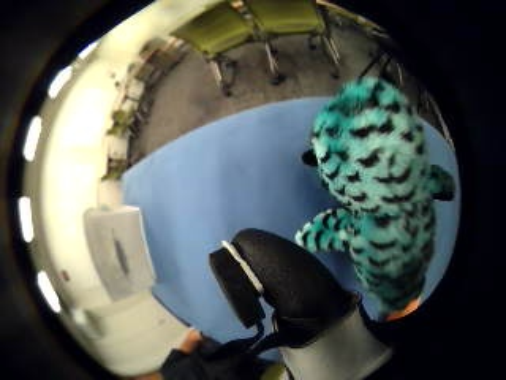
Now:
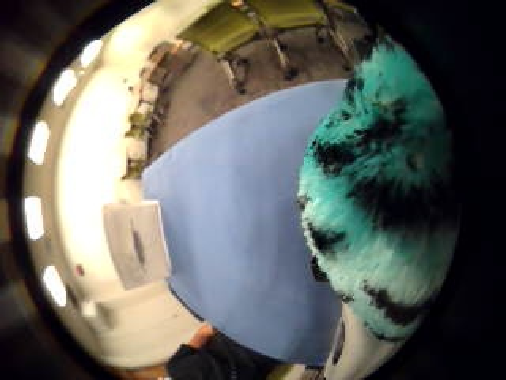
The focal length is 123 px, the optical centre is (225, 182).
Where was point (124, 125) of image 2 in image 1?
[106, 123]
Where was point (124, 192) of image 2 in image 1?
[104, 193]
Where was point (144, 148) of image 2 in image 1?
[125, 146]
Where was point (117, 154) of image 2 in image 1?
[98, 152]
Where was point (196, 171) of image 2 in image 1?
[181, 179]
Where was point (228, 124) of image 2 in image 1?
[215, 131]
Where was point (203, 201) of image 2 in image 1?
[187, 211]
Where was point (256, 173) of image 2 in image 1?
[244, 185]
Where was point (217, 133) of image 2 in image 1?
[203, 140]
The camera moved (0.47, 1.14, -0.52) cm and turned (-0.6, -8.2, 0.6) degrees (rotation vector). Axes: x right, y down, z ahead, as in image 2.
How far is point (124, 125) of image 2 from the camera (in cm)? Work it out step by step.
Match in image 1: (106, 123)
Lens distortion: too large to triangulate
Estimated depth ≈ 223.3 cm
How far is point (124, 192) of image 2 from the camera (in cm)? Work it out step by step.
Match in image 1: (104, 193)
Lens distortion: too large to triangulate
Estimated depth ≈ 221.2 cm
